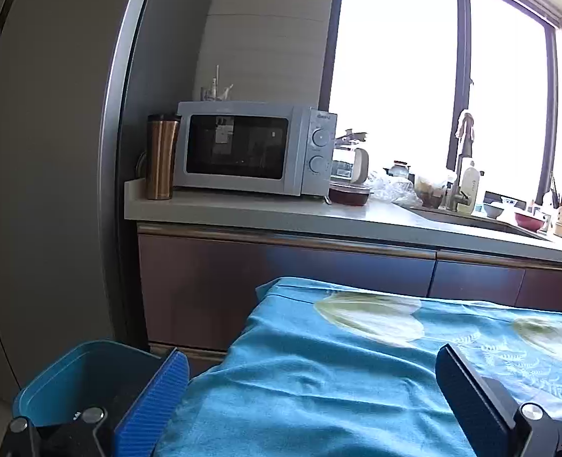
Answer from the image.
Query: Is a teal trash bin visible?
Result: Yep.
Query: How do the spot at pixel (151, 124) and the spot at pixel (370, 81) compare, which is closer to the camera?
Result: The spot at pixel (151, 124).
